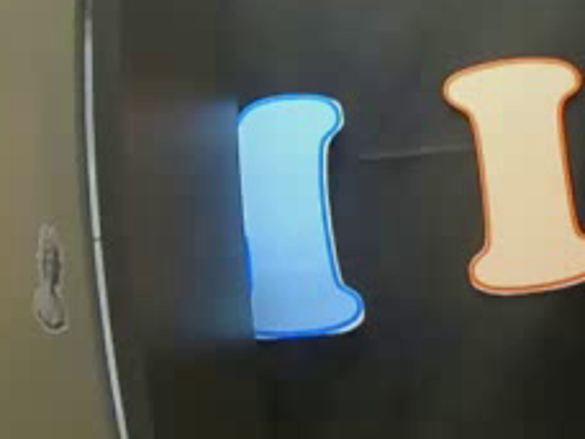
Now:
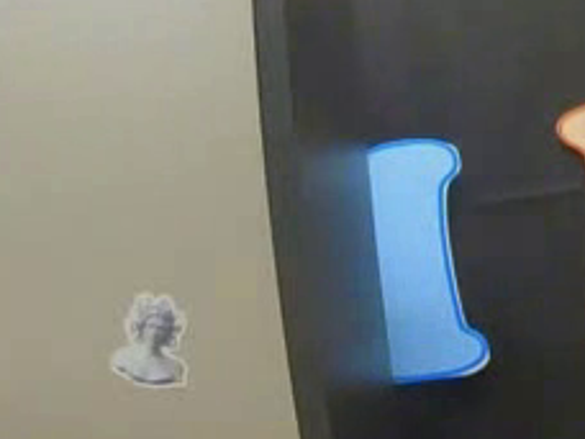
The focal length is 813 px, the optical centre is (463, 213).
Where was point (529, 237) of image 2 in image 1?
[408, 197]
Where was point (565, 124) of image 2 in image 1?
[452, 86]
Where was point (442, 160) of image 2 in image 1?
[326, 116]
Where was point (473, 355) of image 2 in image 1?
[346, 314]
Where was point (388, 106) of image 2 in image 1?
[267, 62]
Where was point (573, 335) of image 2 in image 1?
[449, 297]
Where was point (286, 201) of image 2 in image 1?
[126, 154]
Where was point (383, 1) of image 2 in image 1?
out of view
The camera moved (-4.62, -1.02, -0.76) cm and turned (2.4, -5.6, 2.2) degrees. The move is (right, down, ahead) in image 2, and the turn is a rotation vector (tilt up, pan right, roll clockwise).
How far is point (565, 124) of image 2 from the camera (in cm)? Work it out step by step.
Same point in image 1: (452, 86)
Lens distortion: too large to triangulate
Estimated depth ≈ 89.9 cm
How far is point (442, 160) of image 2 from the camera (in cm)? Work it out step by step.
Same point in image 1: (326, 116)
Lens distortion: too large to triangulate
Estimated depth ≈ 85.4 cm
